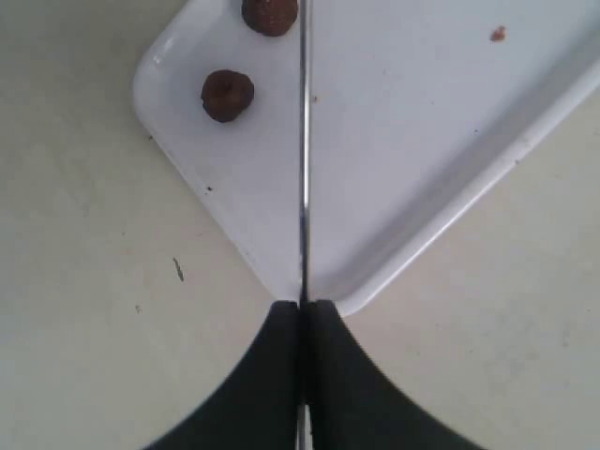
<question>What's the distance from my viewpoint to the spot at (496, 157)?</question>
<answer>The depth at the spot at (496, 157) is 178 mm.</answer>
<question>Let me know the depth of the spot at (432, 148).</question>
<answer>The spot at (432, 148) lies at roughly 196 mm from the camera.</answer>
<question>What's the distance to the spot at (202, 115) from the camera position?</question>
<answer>The z-distance from the camera to the spot at (202, 115) is 255 mm.</answer>
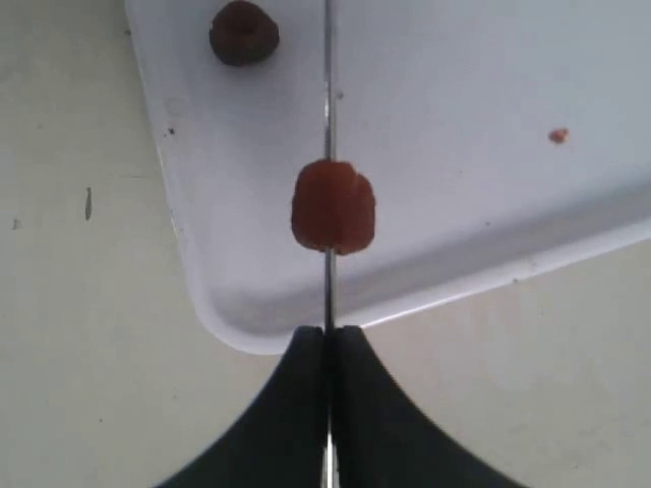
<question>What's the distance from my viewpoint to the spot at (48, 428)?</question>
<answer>The depth at the spot at (48, 428) is 184 mm.</answer>
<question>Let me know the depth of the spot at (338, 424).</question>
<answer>The spot at (338, 424) lies at roughly 99 mm from the camera.</answer>
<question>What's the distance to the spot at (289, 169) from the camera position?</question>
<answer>The z-distance from the camera to the spot at (289, 169) is 198 mm.</answer>
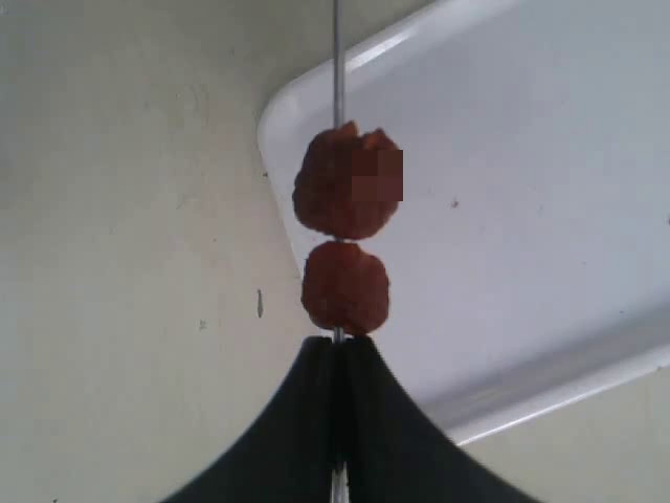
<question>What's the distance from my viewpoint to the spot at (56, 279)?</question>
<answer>The depth at the spot at (56, 279) is 299 mm.</answer>
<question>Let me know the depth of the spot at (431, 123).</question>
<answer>The spot at (431, 123) lies at roughly 249 mm from the camera.</answer>
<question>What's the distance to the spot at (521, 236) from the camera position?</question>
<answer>The z-distance from the camera to the spot at (521, 236) is 215 mm.</answer>
